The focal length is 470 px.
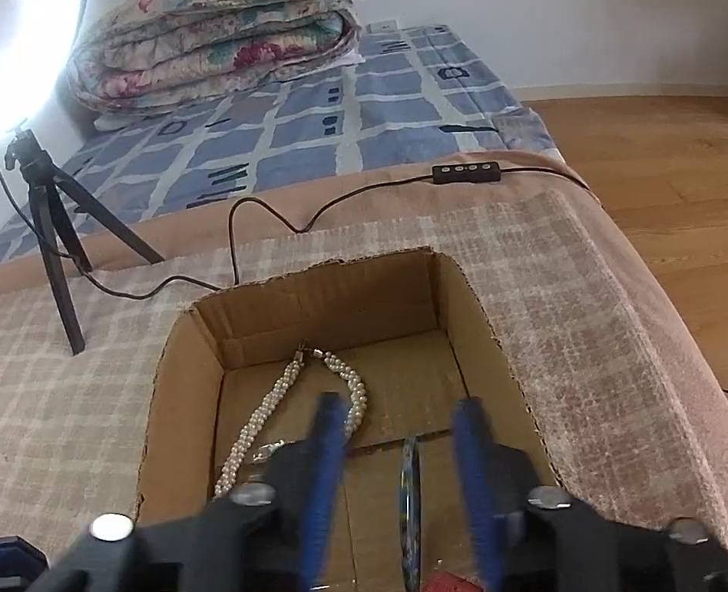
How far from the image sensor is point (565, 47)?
1.337 metres

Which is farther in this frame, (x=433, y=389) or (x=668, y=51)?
(x=668, y=51)

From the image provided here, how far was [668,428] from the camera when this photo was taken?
0.205m

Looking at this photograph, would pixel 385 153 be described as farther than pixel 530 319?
Yes

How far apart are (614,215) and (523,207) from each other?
65.8 cm

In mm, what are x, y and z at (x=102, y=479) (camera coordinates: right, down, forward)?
(-176, 122, 264)

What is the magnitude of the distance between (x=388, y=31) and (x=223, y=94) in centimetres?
59.1

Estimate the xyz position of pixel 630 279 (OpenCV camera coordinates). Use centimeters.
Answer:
(20.3, -1.1, 32.1)

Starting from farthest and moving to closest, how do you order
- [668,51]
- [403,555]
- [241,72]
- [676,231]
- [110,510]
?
[668,51] → [241,72] → [676,231] → [110,510] → [403,555]

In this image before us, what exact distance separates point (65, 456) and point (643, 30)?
1.858 meters

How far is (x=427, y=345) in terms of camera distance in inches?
11.62

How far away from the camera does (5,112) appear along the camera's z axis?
0.284m

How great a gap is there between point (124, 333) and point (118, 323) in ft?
0.060

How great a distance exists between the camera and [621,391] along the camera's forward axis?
0.235 meters

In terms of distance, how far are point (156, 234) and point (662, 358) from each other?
50.3cm

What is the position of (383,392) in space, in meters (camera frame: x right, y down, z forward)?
(0.011, 0.057, 0.275)

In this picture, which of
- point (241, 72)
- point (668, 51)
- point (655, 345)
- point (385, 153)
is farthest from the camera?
point (668, 51)

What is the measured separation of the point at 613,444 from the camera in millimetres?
216

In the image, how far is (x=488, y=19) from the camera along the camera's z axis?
1299mm

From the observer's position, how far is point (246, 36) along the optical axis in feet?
3.047

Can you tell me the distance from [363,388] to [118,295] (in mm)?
289

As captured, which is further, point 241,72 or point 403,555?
point 241,72

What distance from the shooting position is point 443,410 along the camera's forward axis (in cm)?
25.7
